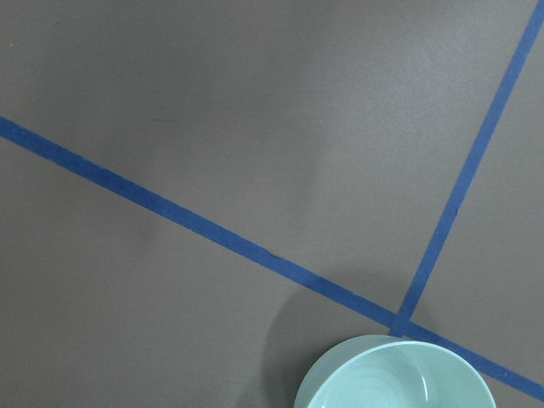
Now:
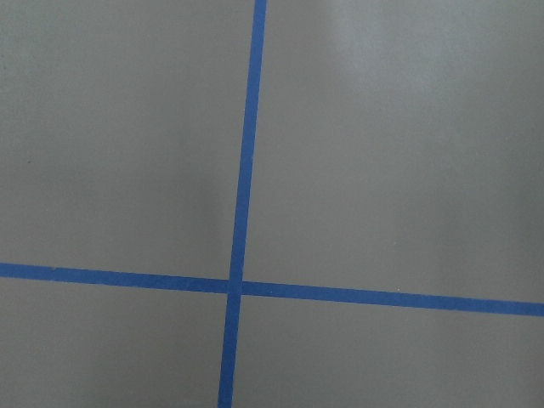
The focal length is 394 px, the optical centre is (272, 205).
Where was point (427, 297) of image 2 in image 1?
[20, 129]
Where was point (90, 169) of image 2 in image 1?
out of view
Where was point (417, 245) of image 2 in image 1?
[40, 60]
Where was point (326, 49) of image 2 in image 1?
out of view
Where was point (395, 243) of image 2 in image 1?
[10, 44]
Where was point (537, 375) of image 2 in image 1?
[122, 282]
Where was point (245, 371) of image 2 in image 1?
out of view
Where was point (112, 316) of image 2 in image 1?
out of view
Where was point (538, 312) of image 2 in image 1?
[163, 211]
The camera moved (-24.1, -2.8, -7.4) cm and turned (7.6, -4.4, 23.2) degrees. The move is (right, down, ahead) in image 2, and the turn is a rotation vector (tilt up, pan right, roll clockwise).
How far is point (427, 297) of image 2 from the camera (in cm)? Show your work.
Same point in image 1: (20, 129)
Lens distortion: small
With the camera's turn undone = (20, 129) rotated by (-7.6, 4.4, -23.2) degrees = (61, 277)
Parallax in x = 61 - 427 = -366 px
Pixels from centre = 61 - 272 = -211 px
Depth = (focal length * move right - pixels from centre * move ahead) / parallax = (394 * (-24.1) - (-211) * (-7.4)) / (-366) = (-9495.4 - 1561.4) / (-366) = -11056.8 / (-366) = 30.2 cm
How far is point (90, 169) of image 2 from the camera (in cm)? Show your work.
Same point in image 1: out of view, so can't triangulate
Depth ~ 30.1 cm
